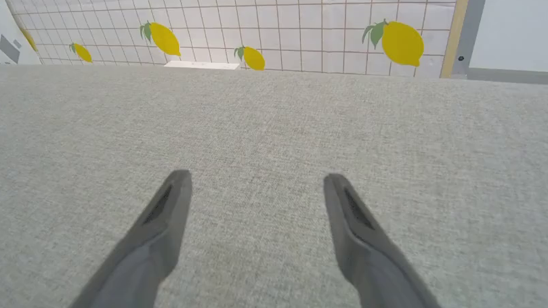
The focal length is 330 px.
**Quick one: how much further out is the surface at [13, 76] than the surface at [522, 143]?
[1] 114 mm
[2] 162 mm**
2

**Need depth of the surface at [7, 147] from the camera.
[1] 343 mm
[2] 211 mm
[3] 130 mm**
2

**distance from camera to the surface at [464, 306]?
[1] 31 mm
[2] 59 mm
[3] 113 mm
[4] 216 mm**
3

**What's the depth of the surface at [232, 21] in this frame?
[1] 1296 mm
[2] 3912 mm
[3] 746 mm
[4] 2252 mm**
3

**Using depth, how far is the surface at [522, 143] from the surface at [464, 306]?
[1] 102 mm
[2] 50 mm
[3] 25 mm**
1

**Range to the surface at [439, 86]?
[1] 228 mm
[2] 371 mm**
1

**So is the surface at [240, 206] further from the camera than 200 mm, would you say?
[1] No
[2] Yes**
1

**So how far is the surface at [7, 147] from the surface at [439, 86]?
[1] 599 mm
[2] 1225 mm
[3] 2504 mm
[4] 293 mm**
4

